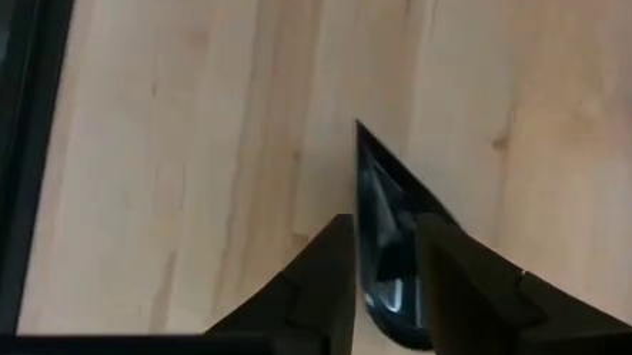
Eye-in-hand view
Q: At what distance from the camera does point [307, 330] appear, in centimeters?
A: Its depth is about 5.9 cm.
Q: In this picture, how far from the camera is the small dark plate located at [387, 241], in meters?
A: Roughly 0.179 m.
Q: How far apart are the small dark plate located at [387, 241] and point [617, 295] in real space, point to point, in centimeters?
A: Roughly 11.5 cm in a straight line.
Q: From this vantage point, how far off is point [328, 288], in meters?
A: 0.070 m.
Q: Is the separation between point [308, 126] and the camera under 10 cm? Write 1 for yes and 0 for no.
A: 0
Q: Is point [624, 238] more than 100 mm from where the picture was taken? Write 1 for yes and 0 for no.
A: 1
